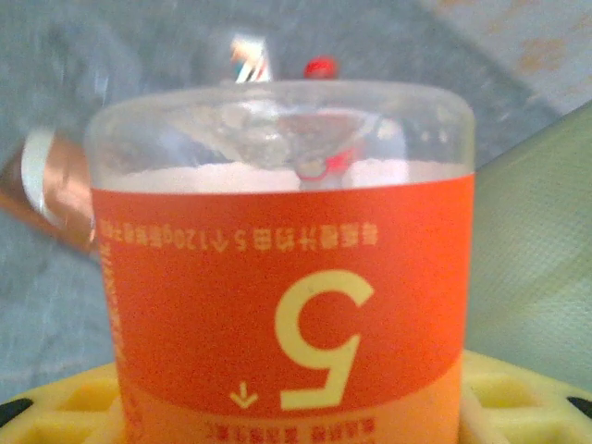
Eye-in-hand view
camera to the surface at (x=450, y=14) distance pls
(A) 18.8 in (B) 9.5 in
A
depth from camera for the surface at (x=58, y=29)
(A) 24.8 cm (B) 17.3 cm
A
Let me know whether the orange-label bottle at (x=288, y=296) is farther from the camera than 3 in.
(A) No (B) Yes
A
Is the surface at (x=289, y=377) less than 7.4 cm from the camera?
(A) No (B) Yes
B
